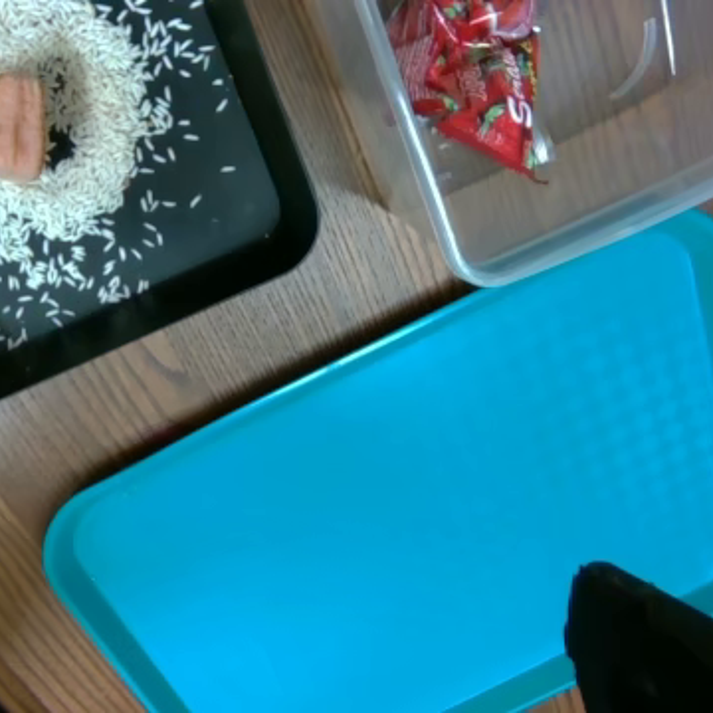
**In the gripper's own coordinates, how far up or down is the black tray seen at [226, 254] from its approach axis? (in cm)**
2.1 down

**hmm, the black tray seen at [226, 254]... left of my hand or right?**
left

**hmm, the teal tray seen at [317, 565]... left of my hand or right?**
right

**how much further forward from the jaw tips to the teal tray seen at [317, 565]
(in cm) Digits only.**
22.4

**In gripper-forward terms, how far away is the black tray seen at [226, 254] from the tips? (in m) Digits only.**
0.234

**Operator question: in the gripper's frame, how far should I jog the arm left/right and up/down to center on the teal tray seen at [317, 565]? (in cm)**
3.1 right / 21.2 down

